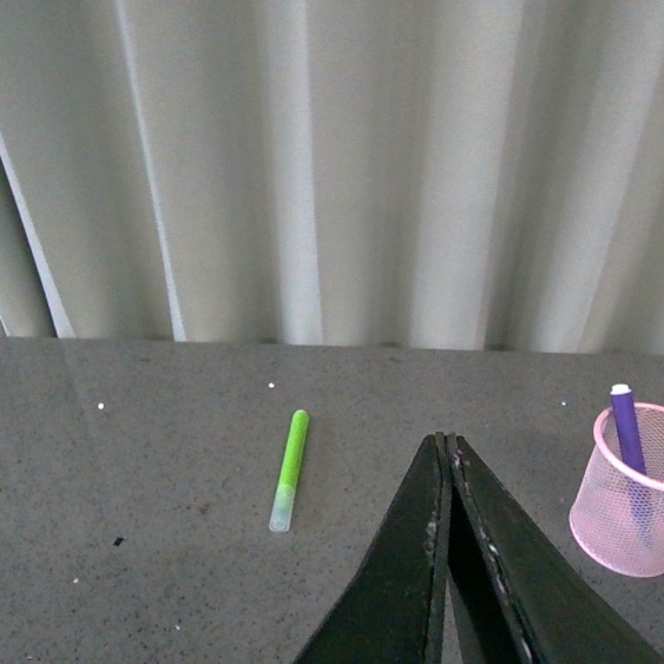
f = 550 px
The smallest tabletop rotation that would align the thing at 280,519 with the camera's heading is 5 degrees.
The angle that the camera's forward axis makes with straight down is 60 degrees.
